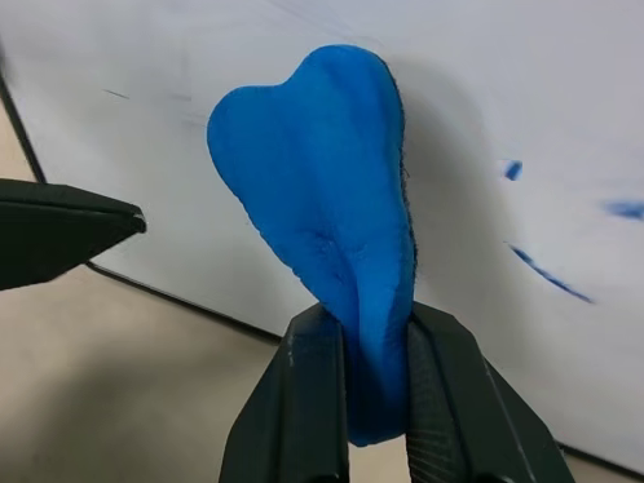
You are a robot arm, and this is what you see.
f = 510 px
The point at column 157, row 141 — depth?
142 mm
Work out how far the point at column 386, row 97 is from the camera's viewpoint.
91 mm
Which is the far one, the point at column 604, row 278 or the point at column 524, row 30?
the point at column 604, row 278
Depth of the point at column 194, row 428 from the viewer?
172 mm
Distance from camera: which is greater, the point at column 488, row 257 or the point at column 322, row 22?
the point at column 488, row 257
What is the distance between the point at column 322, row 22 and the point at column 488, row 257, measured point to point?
69 mm
